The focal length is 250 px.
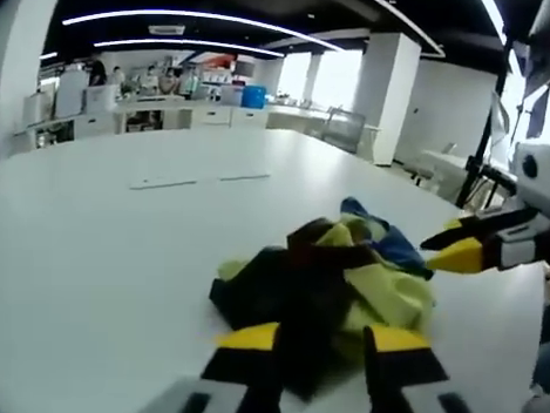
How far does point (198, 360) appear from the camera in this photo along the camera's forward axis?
0.149 metres

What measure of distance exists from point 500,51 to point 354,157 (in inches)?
165.88

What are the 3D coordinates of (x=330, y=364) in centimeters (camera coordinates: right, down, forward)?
(3.7, 11.9, 15.7)

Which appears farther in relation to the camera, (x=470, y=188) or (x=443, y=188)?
(x=443, y=188)

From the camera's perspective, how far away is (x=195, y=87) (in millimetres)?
4876

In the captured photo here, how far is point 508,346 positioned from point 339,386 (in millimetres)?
211

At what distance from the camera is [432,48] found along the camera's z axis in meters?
3.426

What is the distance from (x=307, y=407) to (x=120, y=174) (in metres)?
0.530

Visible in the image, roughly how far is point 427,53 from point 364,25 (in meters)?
1.457

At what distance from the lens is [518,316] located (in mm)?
184

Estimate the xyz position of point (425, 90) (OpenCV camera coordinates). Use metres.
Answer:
(2.863, -2.421, 3.928)

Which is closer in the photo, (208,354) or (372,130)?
(208,354)

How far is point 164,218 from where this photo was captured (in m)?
0.328

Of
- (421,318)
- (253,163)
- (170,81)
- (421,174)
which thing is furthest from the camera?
(170,81)

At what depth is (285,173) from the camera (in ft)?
1.857

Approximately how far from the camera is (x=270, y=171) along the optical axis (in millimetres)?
555

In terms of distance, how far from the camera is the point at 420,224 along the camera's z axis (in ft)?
1.334

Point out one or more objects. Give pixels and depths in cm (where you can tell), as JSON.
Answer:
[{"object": "white table", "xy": [80, 288]}, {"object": "garment", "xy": [326, 283], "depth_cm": 16.9}]
